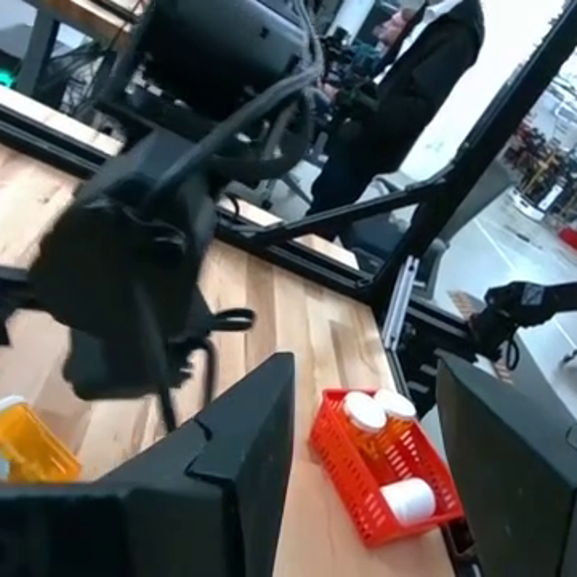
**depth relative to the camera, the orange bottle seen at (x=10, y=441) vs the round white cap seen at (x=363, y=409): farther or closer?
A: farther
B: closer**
B: closer

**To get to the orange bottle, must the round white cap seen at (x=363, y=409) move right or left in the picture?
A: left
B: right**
A: left

